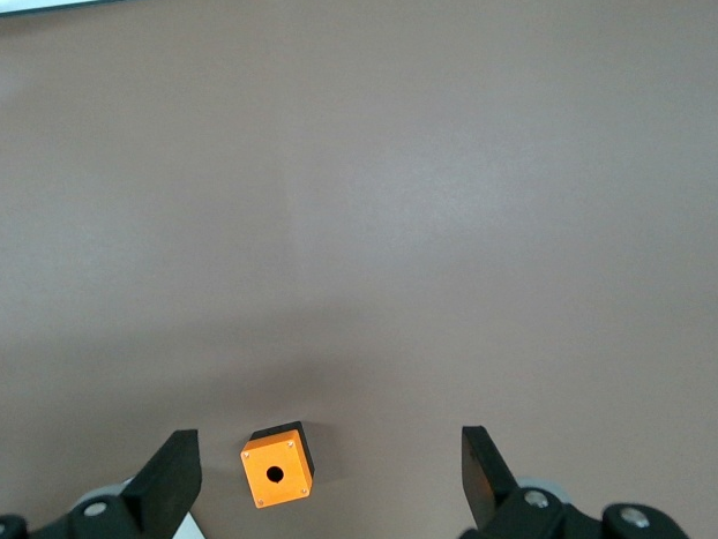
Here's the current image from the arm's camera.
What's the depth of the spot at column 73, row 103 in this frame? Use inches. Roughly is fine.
24 in.
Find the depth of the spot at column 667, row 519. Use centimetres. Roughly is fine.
9 cm.
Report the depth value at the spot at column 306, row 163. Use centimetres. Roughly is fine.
60 cm.
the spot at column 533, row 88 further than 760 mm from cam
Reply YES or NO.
NO.
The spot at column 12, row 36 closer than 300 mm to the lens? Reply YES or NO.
NO.
